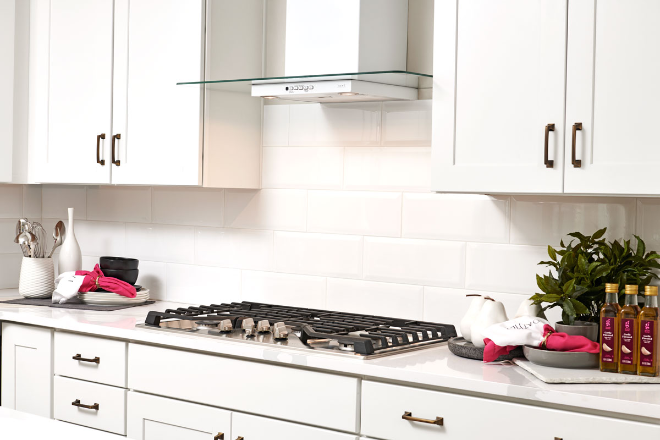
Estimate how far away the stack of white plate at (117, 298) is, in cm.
309.0
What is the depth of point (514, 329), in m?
2.037
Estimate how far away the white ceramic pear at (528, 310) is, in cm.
216.8
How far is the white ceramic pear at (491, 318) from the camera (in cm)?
214.3
